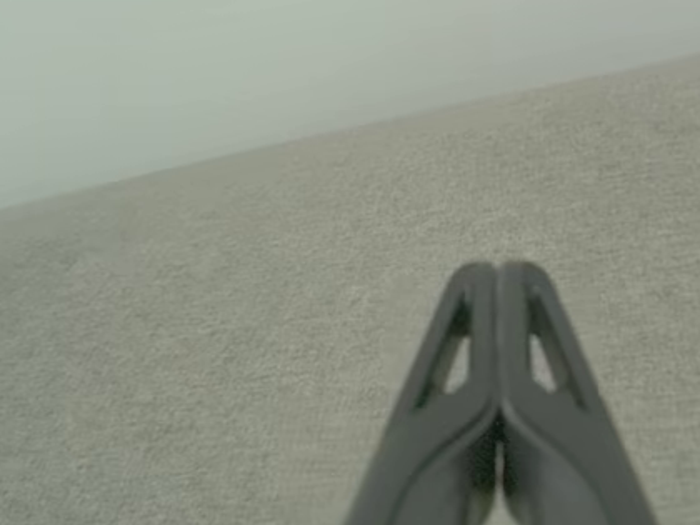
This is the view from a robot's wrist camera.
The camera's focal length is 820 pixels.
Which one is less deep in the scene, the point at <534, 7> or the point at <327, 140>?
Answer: It looks like the point at <327, 140> is nearer.
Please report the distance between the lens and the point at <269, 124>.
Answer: Close to 735 mm.
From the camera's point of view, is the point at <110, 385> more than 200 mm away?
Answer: Yes
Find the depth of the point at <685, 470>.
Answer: I'd say 221 mm.
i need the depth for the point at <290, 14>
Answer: Somewhere near 665 mm.
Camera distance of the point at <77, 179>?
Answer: Roughly 836 mm from the viewpoint.
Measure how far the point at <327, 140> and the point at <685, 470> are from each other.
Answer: It comes to 341 mm.
